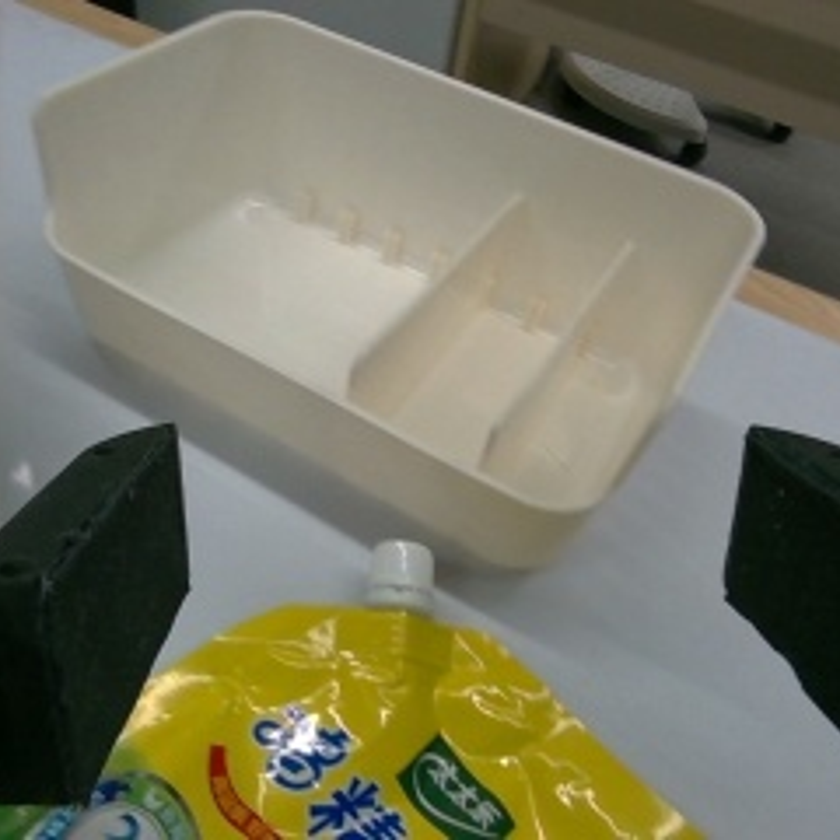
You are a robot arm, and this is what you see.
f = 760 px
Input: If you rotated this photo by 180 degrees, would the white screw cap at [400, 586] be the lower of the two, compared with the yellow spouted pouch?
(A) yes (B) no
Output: (A)
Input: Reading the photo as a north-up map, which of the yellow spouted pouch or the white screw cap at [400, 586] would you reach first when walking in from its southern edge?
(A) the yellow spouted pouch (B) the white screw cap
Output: (A)
